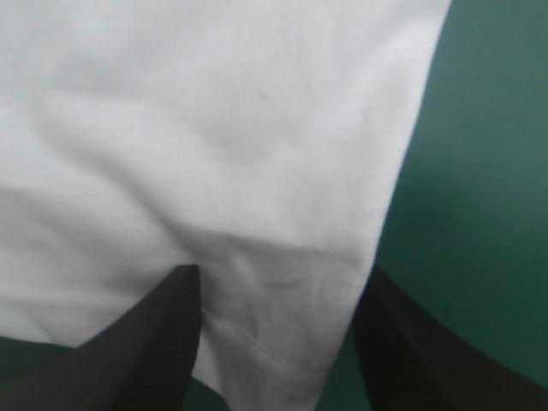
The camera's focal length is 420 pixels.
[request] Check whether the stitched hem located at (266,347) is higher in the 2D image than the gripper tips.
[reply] no
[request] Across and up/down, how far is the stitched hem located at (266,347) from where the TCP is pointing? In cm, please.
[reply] 0.3 left, then 1.4 down
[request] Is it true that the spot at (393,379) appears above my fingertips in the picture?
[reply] no
